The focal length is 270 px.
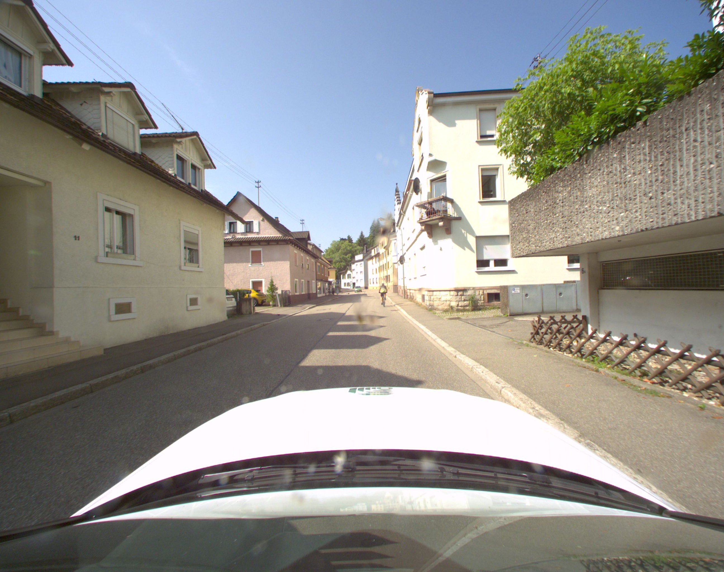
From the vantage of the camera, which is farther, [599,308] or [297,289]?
[297,289]

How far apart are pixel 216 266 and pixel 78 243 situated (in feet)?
19.6

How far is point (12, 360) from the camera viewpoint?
509cm

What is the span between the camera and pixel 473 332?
7.98 m

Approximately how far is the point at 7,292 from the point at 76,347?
74.3 inches

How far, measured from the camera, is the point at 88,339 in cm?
677

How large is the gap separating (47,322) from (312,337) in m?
5.99

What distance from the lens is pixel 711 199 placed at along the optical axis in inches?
103

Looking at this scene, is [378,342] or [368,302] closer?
[378,342]

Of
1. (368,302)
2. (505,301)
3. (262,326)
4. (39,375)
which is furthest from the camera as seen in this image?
(368,302)

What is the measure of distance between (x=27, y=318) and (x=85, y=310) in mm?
906

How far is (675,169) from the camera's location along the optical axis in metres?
2.92

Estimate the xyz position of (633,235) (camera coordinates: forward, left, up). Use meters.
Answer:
(3.80, -3.74, 0.68)

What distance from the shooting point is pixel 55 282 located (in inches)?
244

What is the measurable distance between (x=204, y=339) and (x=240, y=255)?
54.1 feet

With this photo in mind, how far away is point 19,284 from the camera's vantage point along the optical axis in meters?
6.09

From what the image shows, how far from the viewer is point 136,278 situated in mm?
8218

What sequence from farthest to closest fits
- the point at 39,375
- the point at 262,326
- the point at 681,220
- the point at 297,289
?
the point at 297,289
the point at 262,326
the point at 39,375
the point at 681,220

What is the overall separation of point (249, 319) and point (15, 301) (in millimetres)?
8113

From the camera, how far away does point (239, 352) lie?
6993mm

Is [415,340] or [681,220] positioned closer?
[681,220]

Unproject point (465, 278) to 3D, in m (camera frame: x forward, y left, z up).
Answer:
(13.88, -5.05, 0.32)

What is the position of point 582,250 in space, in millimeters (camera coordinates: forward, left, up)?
(5526, -4393, 690)
